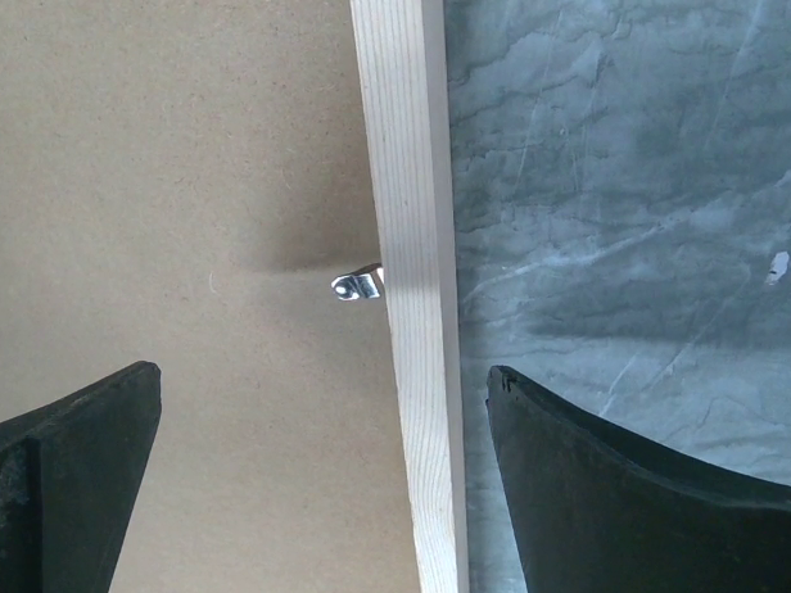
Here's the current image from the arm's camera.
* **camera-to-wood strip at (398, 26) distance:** 12.2 cm.
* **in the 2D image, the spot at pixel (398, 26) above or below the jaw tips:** Above.
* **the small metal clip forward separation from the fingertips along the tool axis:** 2.9 cm.
